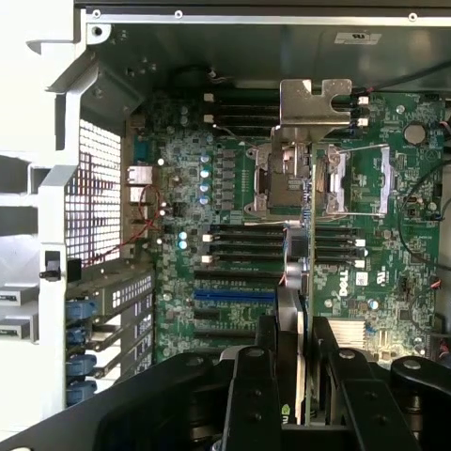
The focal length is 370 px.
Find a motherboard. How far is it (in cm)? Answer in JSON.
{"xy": [228, 201], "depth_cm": 36.7}
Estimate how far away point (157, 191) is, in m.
0.371
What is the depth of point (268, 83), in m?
0.359
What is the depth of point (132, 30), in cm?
23.0
